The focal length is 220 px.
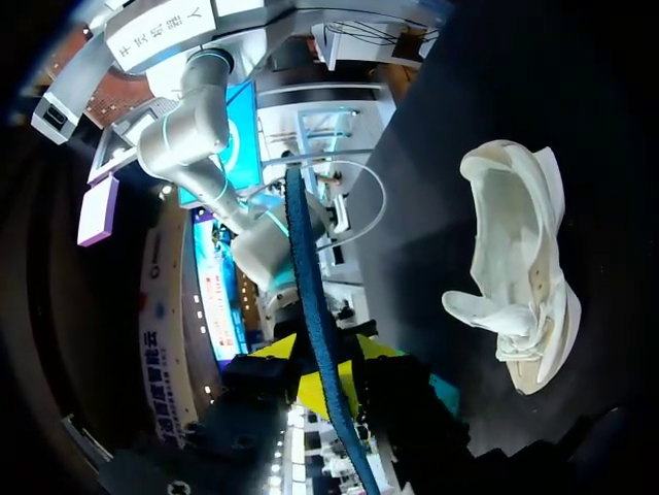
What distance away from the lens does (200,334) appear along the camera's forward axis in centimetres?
572.9

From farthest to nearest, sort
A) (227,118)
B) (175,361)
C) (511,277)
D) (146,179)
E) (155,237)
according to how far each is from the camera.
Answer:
1. (155,237)
2. (175,361)
3. (146,179)
4. (227,118)
5. (511,277)

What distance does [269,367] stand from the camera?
0.237 feet

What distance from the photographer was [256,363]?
0.075m

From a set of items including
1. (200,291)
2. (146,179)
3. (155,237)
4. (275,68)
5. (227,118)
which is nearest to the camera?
(227,118)

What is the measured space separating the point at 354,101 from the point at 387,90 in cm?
37.1

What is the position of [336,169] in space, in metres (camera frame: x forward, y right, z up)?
(3.934, 0.160, 1.573)

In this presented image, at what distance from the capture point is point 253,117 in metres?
1.338

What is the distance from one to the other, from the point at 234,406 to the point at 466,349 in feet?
1.391

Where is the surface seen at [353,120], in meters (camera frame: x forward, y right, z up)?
(2.526, 0.348, 1.774)

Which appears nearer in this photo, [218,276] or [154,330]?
[154,330]

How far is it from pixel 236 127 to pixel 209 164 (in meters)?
1.257

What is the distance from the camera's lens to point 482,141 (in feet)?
0.726

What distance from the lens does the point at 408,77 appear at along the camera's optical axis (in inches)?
47.81

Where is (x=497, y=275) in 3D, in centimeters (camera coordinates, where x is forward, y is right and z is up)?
(17.8, 18.0, -2.5)

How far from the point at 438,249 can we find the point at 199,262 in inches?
281.29

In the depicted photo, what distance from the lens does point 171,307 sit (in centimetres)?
463.3

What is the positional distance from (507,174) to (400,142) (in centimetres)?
34.5

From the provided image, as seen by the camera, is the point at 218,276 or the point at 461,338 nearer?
the point at 461,338

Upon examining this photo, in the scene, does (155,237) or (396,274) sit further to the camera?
(155,237)

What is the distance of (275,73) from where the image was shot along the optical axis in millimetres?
1398

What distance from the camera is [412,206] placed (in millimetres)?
470

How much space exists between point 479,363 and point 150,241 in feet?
22.908
